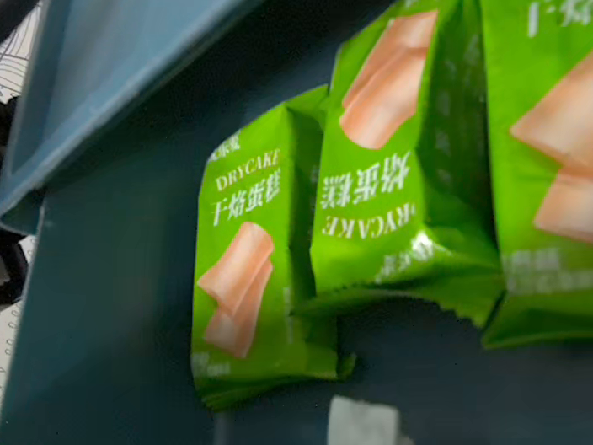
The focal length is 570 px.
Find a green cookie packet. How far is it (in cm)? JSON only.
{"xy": [263, 347], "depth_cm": 13.0}
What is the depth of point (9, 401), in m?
0.126
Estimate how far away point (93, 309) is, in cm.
14.2
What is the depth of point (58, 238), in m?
0.140
